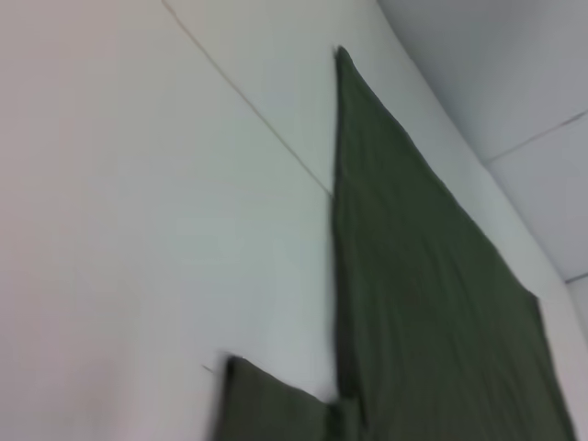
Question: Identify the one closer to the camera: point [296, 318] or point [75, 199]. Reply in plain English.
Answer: Closer: point [75, 199]

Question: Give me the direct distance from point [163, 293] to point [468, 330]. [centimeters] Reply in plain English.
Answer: Roughly 40.0 centimetres in a straight line.

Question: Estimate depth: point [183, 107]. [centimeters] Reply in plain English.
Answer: That's 32.6 centimetres.

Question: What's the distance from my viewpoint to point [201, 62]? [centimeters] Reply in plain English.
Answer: I'd estimate 36.5 centimetres.

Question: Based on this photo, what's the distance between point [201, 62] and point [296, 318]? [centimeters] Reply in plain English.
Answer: 17.6 centimetres

